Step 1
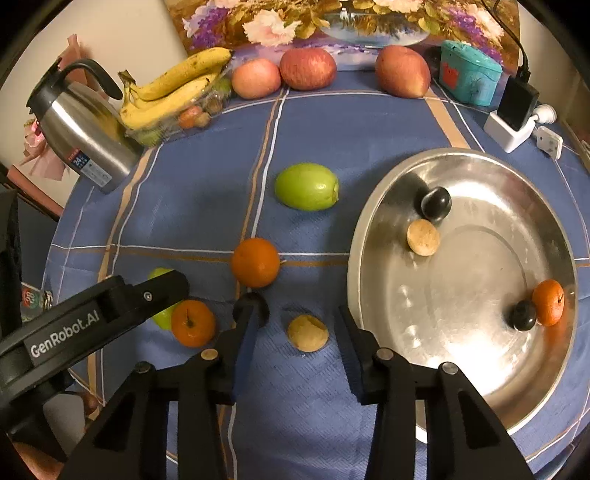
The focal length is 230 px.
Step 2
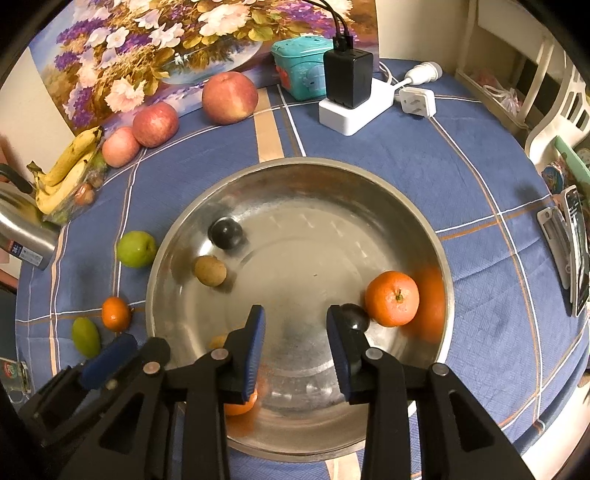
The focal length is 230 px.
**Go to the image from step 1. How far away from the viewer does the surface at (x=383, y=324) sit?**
Looks like 13.3 centimeters.

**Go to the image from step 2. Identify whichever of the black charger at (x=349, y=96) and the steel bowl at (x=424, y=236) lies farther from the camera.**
The black charger is deeper.

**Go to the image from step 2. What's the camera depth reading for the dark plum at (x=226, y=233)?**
17.8 centimeters, roughly.

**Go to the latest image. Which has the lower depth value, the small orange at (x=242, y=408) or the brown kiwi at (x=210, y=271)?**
The small orange, by the look of it.

